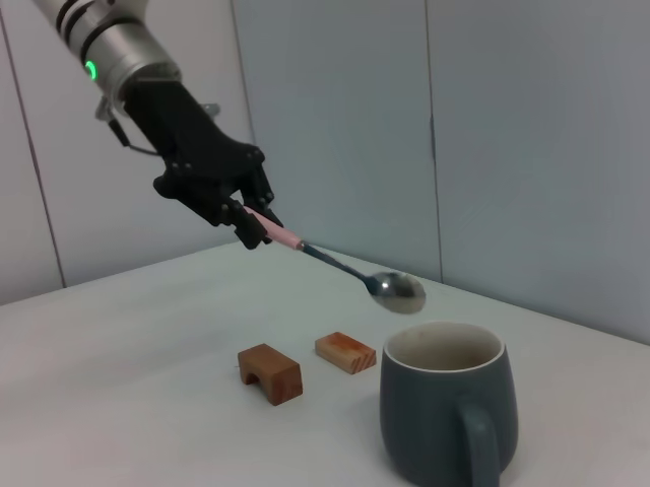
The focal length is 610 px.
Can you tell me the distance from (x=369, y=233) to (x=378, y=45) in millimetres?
253

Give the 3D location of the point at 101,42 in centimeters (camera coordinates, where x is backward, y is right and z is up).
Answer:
(-45.5, -16.9, 14.9)

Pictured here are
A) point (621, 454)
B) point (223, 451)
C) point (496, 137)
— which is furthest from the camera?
point (496, 137)

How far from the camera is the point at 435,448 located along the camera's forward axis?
0.383m

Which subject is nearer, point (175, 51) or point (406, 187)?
point (406, 187)

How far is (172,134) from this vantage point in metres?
0.450

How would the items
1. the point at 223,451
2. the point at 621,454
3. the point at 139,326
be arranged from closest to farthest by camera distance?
the point at 621,454 → the point at 223,451 → the point at 139,326

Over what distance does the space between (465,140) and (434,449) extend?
387 millimetres

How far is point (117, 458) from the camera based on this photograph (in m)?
0.475

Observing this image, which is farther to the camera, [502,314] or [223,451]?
[502,314]

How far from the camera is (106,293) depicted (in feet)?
2.800

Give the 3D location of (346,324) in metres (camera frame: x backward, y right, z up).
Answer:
(-0.673, 0.016, -0.087)

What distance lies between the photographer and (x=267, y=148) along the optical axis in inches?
40.01

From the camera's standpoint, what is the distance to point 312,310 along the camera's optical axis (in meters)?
0.721

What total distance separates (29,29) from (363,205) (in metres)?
0.510

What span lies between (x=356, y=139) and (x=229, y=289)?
26.4cm

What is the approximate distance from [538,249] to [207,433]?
1.220 feet

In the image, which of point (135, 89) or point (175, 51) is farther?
point (175, 51)

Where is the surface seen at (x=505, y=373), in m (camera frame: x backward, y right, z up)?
(-0.388, 0.109, -0.081)

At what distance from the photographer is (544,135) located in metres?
0.594

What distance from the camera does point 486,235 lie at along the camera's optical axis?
687 millimetres

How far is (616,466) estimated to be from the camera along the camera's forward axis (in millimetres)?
412

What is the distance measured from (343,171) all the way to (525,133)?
12.16 inches
